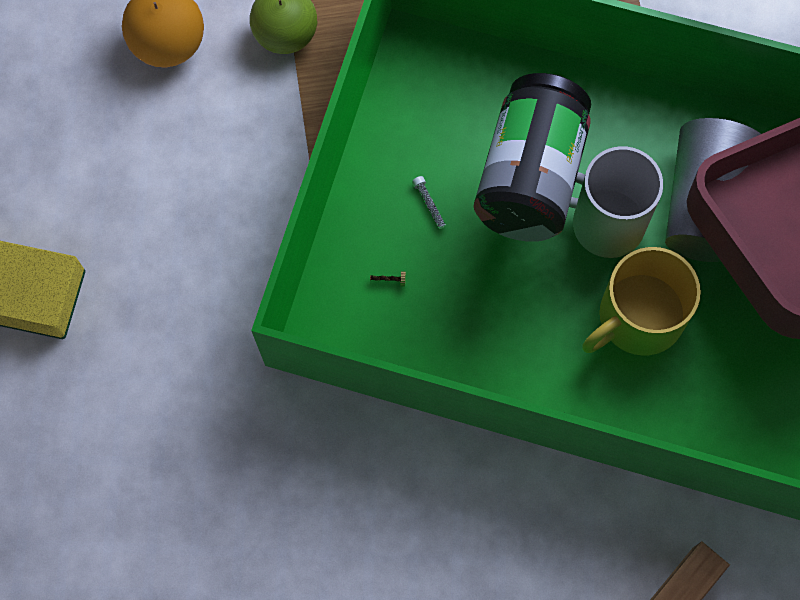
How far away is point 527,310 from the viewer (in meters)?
1.379

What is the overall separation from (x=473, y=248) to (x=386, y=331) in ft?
0.388

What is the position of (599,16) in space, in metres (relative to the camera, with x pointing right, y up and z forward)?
(0.189, 0.268, 1.369)

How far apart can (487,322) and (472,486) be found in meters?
0.157

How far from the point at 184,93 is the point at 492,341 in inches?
15.82

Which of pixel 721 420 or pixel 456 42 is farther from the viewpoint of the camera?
pixel 456 42

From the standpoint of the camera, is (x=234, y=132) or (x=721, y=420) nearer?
(x=721, y=420)

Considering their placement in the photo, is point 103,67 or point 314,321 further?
point 103,67

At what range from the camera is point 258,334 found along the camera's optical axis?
126.0 centimetres

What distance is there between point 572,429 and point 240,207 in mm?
404

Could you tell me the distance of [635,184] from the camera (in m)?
1.373

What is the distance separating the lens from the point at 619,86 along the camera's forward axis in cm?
144.7

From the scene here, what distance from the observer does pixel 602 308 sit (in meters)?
1.356

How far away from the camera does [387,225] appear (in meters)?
1.406

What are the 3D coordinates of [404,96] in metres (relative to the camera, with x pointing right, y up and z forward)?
(0.004, 0.204, 1.447)

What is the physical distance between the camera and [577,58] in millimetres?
1457

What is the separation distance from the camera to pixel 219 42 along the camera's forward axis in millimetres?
1473
